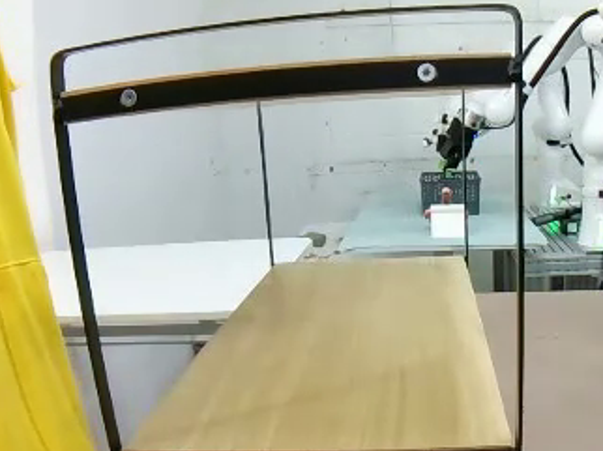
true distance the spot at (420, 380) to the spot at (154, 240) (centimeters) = 239
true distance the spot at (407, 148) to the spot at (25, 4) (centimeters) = 223
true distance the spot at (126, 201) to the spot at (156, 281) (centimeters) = 113
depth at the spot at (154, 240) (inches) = 105
